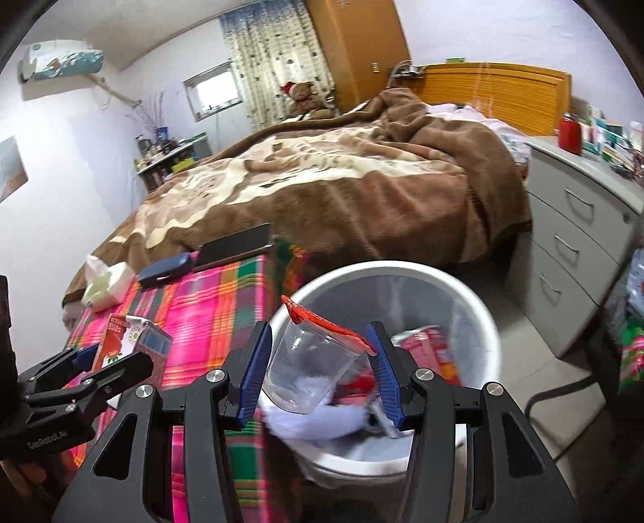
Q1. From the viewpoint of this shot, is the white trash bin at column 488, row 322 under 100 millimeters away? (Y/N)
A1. N

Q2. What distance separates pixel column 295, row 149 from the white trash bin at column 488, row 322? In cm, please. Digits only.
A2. 109.9

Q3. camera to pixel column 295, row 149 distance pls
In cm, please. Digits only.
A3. 107.4

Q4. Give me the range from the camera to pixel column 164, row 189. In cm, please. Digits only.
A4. 126.9

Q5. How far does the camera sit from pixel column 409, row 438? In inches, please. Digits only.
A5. 7.5

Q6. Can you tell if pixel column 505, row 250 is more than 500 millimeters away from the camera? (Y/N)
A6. Y

